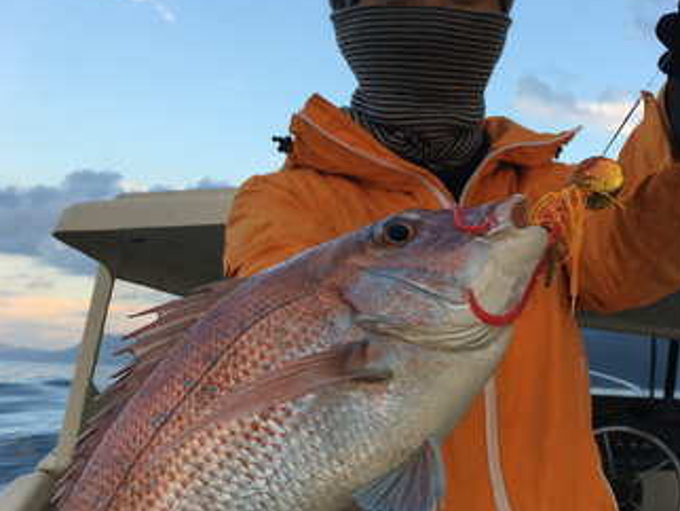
Of the dorsal fin at <127, 385> and the jacket hood at <385, 165>, which has the smaller depth?
1) the jacket hood 2) the dorsal fin

2

5 inches wide hole, the striped face mask at <421, 77> pass or not
1) No 2) Yes

1

Give the depth of the white zipper at <490, 417> relative to the camera.
1) 24.4 inches 2) 38.8 inches

2

